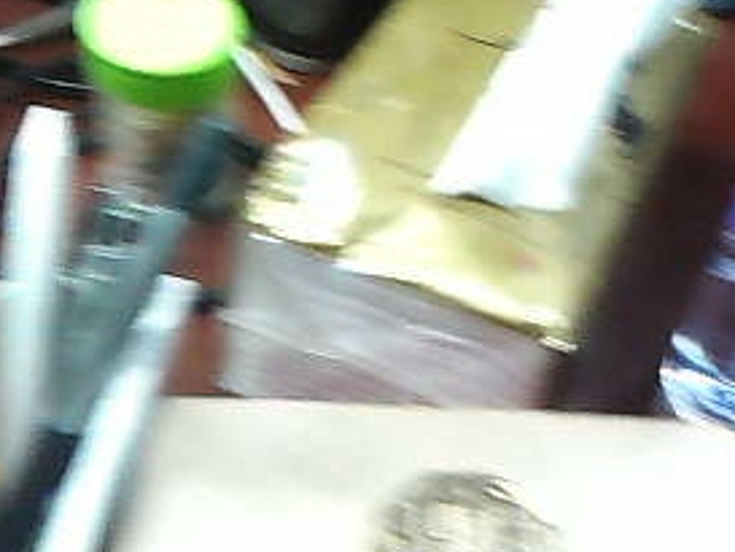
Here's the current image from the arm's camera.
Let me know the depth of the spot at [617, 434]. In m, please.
0.307 metres
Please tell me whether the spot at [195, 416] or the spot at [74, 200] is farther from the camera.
The spot at [74, 200]
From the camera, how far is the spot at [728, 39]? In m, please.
0.586 metres
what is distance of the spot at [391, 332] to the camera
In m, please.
0.357 metres
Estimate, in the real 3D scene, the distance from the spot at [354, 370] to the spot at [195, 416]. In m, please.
0.082 metres
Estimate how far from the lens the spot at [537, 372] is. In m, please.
0.343 metres
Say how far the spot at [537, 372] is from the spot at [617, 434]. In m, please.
0.041 metres
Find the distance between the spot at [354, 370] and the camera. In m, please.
0.374 metres
